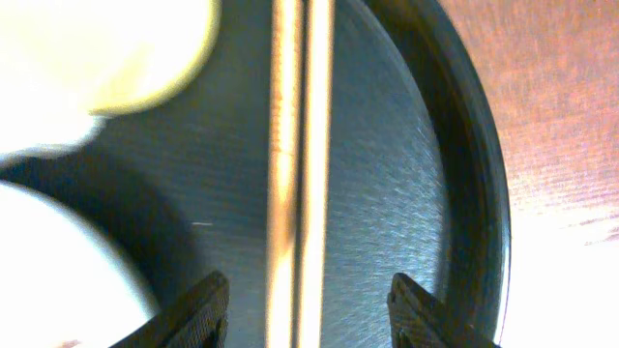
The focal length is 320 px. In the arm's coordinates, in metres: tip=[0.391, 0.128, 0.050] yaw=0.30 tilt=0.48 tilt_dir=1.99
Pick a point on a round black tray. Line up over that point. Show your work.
Round black tray: at (166, 179)
Spot straight below the gripper: (313, 255)
Error right in the image ~ -0.070 m
Error up in the image ~ 0.034 m
Image right, in the arm's axes = (cos(yaw), sin(yaw)) = (cos(0.30), sin(0.30)) = (0.955, 0.296)
Image up, in the arm's axes = (-sin(yaw), cos(yaw)) = (-0.296, 0.955)
Move = error right * image right + error up * image up = -0.070 * (0.955, 0.296) + 0.034 * (-0.296, 0.955) = (-0.077, 0.012) m
Target = tip + move = (0.391, 0.128) + (-0.077, 0.012) = (0.314, 0.140) m
Distance to move = sqrt((-0.077)**2 + 0.012**2) = 0.078 m
Lined up before moving (within 0.02 m)? 0.078 >= 0.02, so no
